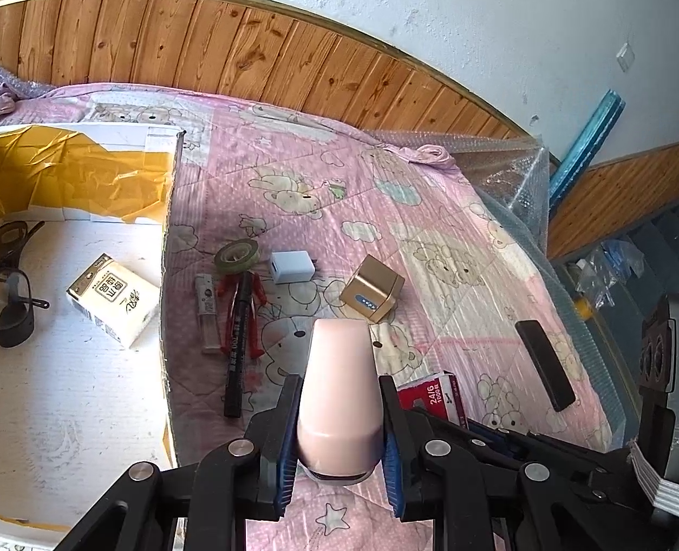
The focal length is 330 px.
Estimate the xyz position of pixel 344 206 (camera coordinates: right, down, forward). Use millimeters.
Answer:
(7, -107, 507)

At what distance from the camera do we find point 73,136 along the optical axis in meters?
0.21

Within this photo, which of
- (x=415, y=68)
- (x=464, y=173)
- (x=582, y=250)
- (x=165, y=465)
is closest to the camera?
(x=165, y=465)

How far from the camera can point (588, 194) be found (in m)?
1.12

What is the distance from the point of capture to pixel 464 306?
1.564 feet

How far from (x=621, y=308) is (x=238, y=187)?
189.9 centimetres

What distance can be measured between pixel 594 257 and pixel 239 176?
6.168ft

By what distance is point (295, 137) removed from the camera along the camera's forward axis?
0.60 meters

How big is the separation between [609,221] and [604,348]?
0.69 meters

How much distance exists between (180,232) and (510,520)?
1.210 feet

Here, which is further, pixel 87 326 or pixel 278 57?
pixel 278 57

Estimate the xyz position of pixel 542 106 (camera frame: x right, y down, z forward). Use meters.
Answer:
(0.581, -0.501, 0.740)

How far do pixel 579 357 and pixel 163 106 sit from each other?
0.97 meters

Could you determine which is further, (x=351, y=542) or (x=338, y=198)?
(x=338, y=198)

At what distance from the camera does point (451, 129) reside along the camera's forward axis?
77.0 centimetres

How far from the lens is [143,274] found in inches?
11.03

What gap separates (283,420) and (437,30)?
0.77 m

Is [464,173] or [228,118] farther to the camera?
[464,173]

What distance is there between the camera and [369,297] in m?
0.35

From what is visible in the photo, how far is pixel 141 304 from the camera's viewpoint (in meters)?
0.24

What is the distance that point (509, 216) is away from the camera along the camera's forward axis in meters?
0.88

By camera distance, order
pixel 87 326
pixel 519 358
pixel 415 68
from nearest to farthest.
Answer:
pixel 87 326, pixel 519 358, pixel 415 68

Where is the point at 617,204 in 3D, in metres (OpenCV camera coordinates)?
(1.429, -0.398, 1.243)
